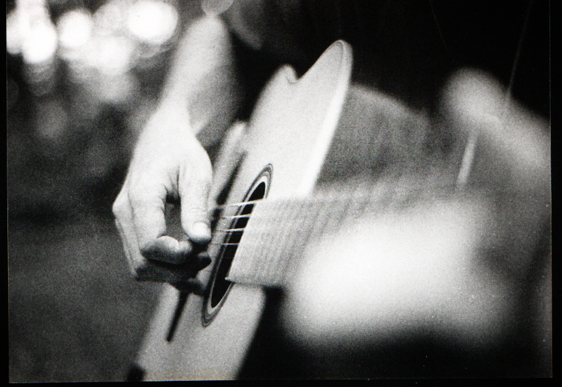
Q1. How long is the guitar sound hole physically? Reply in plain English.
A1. Along its longest axis, the guitar sound hole measures 0.097 m.

